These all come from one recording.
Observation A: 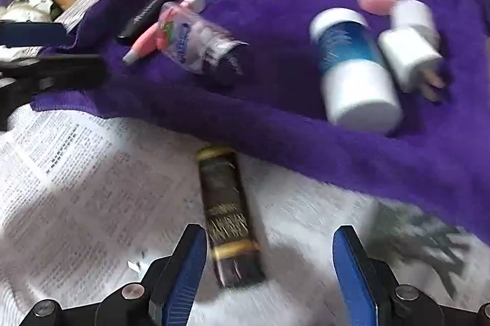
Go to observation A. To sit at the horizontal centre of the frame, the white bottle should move left.
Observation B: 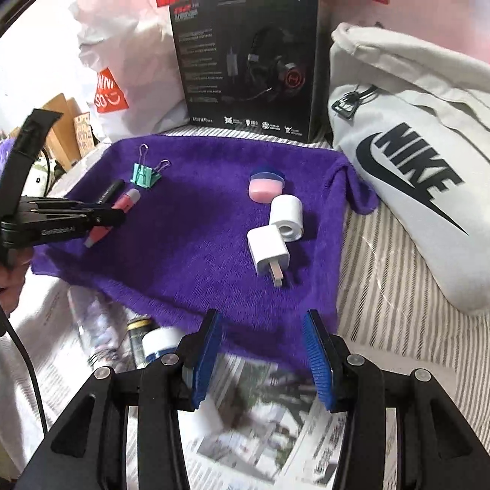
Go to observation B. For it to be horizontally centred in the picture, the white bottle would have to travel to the right.
